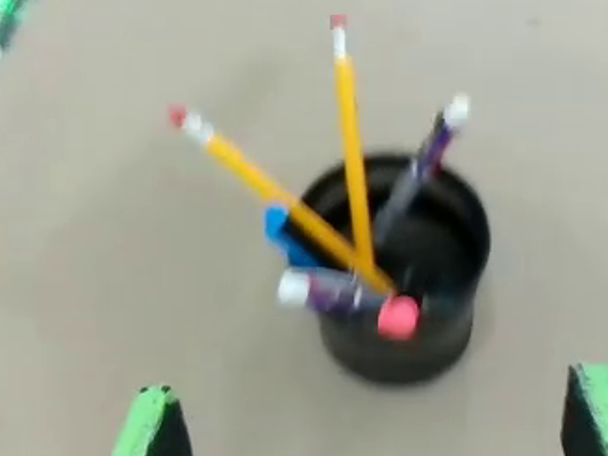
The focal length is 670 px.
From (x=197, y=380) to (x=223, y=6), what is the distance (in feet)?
0.91

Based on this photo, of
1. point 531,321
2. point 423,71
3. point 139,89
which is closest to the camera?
point 531,321

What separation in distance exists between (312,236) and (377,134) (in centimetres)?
15.4

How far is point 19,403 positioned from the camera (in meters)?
0.36

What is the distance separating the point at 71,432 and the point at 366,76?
28.3 centimetres

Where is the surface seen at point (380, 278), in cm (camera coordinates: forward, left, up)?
(29.6, -3.4, -2.3)

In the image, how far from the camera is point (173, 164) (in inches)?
16.48

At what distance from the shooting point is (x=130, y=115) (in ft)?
1.46

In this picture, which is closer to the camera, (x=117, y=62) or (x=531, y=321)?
(x=531, y=321)

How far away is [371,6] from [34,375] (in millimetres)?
331

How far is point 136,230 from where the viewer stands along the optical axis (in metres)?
0.40

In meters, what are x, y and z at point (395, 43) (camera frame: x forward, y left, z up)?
(0.438, -0.060, 0.124)

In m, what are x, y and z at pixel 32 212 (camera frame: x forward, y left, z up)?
(0.420, 0.179, 0.011)

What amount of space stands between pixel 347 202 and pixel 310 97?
0.16 metres

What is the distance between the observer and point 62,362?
1.208 ft

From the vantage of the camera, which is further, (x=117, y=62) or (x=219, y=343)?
(x=117, y=62)

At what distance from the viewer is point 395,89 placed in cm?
42.0

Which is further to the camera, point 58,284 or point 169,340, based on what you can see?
point 58,284

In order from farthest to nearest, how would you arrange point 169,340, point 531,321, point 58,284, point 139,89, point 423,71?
point 139,89
point 423,71
point 58,284
point 169,340
point 531,321

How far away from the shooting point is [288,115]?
0.42 m

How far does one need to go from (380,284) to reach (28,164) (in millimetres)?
278

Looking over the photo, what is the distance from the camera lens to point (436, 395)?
329mm

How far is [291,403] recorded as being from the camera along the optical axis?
33.9 centimetres
